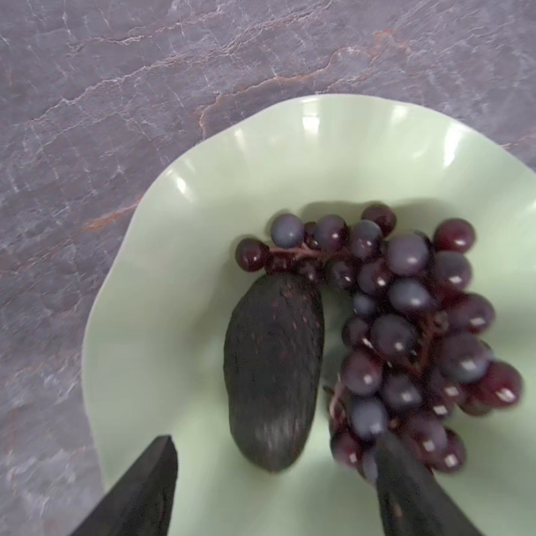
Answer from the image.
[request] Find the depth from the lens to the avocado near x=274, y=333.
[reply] About 14.4 cm
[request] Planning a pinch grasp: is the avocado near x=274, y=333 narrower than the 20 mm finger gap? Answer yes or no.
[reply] No
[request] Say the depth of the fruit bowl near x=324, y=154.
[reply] About 16.0 cm
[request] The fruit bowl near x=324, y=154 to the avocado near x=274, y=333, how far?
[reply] About 8.7 cm
